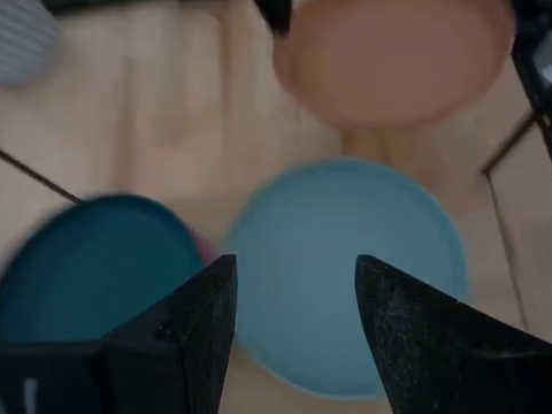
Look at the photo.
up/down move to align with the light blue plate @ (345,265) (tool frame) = 9.5 cm down.
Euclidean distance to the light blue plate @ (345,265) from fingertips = 21.4 cm.
